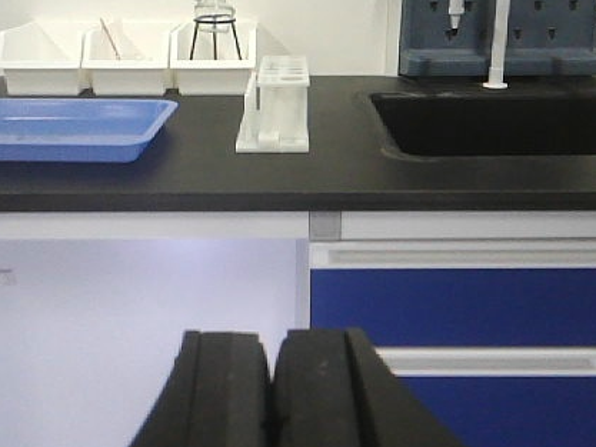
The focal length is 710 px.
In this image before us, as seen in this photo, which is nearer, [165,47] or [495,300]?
[495,300]

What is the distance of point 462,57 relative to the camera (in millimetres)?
1402

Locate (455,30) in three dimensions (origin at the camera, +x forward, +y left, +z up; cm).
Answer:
(119.5, -26.5, 32.6)

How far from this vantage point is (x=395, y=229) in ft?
2.745

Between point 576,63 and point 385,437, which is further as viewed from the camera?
point 576,63

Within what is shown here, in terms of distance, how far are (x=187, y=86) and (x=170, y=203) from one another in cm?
54.6

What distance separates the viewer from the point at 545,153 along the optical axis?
1348 mm

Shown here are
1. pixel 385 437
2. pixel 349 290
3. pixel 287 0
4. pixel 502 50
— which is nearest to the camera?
pixel 385 437

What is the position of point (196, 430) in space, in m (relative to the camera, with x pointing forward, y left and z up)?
(0.090, 0.013, -0.026)

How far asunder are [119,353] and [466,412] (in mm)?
659

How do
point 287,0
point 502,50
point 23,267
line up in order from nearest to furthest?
point 23,267 → point 502,50 → point 287,0

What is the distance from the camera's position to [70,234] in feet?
2.695

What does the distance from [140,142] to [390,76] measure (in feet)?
2.450

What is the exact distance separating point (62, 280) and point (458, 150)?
76.3cm

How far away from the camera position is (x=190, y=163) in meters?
0.900

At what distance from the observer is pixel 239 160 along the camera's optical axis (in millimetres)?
914

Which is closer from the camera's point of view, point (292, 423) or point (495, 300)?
point (292, 423)

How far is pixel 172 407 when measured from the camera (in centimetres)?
9.5

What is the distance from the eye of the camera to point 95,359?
1.305 m

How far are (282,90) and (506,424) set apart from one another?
52.3 cm

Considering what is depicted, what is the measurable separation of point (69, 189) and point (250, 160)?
233mm

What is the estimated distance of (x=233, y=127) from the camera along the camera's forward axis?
1.067m

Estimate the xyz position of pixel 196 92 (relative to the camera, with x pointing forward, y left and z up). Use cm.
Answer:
(129.9, 18.8, 24.4)
